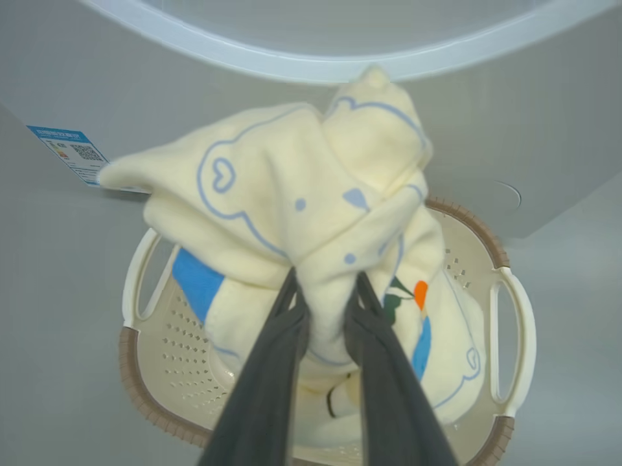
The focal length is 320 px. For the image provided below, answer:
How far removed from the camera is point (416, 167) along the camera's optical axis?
0.09 m

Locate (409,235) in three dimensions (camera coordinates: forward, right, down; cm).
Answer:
(10.3, 3.2, 0.1)

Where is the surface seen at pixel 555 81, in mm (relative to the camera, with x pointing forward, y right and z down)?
(195, 160, -99)

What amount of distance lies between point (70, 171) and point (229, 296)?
490mm

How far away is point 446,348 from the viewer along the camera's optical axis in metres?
0.13

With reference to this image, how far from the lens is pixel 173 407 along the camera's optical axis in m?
0.23

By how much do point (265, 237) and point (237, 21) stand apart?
0.19 metres

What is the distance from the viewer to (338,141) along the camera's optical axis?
89mm

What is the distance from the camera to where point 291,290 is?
0.09 metres

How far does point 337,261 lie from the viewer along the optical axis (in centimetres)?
8.5

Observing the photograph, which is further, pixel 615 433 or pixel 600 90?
pixel 615 433

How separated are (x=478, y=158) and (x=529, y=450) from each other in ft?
1.02

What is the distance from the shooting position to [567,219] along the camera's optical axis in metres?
0.45

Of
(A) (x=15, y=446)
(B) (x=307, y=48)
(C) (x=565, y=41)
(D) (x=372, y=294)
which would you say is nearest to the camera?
(D) (x=372, y=294)

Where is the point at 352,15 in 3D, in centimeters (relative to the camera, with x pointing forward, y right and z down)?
(19.7, 2.6, -13.9)

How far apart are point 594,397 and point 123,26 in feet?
1.88

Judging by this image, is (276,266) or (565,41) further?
(565,41)

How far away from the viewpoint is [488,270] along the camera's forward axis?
265 mm

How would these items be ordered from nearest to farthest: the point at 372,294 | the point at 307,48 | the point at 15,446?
the point at 372,294, the point at 307,48, the point at 15,446

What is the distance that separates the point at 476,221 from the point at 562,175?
0.10 meters

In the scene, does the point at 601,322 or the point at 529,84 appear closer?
the point at 529,84

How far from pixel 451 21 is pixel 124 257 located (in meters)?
0.42

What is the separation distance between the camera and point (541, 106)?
0.21 m
